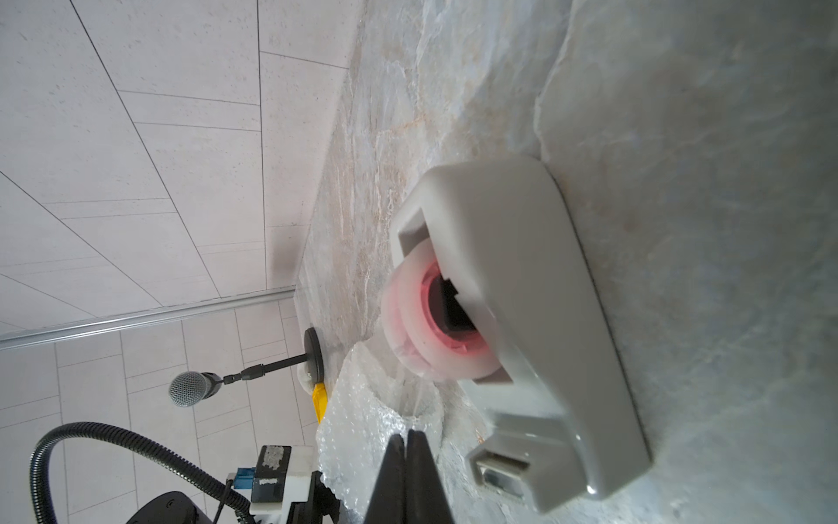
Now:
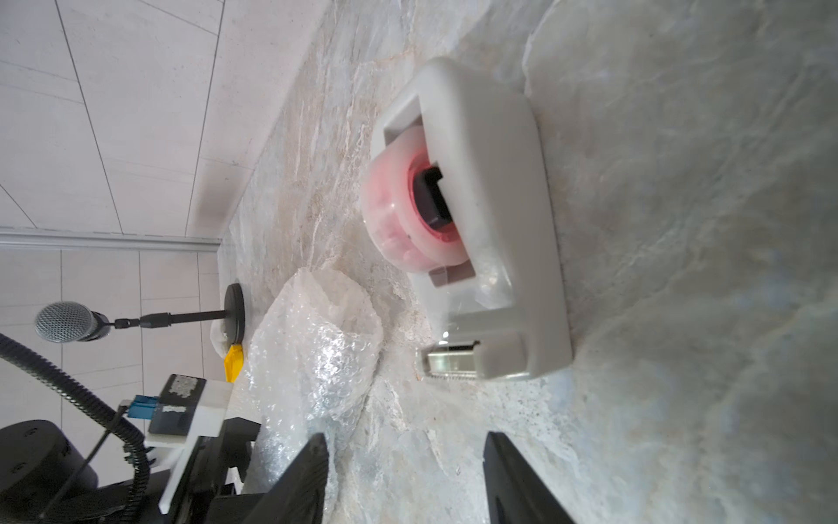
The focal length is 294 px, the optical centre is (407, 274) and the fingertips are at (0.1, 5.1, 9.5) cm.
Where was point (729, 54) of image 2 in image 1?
[800, 108]
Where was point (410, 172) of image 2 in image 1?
[424, 284]
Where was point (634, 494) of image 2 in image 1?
out of view
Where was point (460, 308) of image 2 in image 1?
[504, 408]
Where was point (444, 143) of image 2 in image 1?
[450, 260]
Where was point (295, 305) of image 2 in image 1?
[356, 384]
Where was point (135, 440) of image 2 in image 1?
[243, 507]
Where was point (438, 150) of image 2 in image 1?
[446, 267]
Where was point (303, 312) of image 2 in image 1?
[363, 393]
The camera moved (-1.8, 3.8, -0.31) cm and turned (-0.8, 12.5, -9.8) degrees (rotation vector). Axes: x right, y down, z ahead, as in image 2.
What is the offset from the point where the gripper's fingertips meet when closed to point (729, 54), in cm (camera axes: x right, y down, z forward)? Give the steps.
Match in image 1: (800, 108)
Lens distortion: small
With the camera's turn undone = (800, 108) rotated by (0.8, -12.5, 9.8) degrees = (678, 189)
Disparity in y = 189 - 54 = 135 px
Pixels from centre = 189 - 274 = -85 px
Depth = (focal length * move down - pixels from centre * move ahead) / disparity = (294 * 3.8 - (-85) * (-0.31)) / 135 = (1117.2 - 26.35) / 135 = 1090.85 / 135 = 8.1 cm
Right of the camera ~ 8.9 cm
Down from the camera ~ -5.6 cm
From the fingertips = (right, down, depth) - fingertips = (8.9, -5.6, 8.1) - (0.1, 5.1, 9.5) = (8.8, -10.7, -1.4) cm
Between the fingers? no
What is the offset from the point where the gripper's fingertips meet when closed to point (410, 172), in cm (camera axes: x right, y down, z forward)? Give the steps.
Match in image 1: (424, 284)
Lens distortion: small
With the camera's turn undone = (424, 284) rotated by (0.8, -12.5, 9.8) degrees = (358, 277)
Disparity in y = 277 - 172 = 105 px
Pixels from centre = 277 - 274 = 3 px
Depth = (focal length * move down - pixels from centre * move ahead) / disparity = (294 * 3.8 - 3 * (-0.31)) / 105 = (1117.2 - (-0.93)) / 105 = 1118.13 / 105 = 10.6 cm
Right of the camera ~ 0.1 cm
Down from the camera ~ -3.5 cm
From the fingertips = (right, down, depth) - fingertips = (0.1, -3.5, 10.6) - (0.1, 5.1, 9.5) = (0.0, -8.6, 1.1) cm
Between the fingers? no
